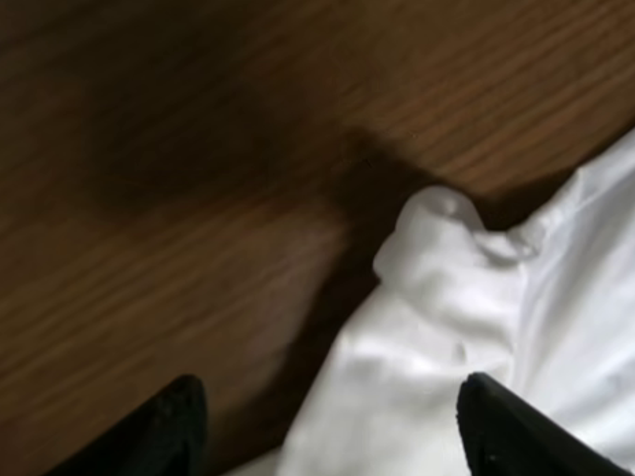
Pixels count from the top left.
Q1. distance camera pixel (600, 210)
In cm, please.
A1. 17.2 cm.

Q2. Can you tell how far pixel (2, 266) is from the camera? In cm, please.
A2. 16.4 cm.

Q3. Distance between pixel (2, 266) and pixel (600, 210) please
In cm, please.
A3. 22.7 cm.

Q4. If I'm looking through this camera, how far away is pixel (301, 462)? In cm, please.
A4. 16.4 cm.

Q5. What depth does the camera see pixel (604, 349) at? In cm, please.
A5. 17.6 cm.

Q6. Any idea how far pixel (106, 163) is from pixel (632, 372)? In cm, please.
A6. 22.3 cm.

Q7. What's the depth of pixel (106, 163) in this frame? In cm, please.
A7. 16.2 cm.

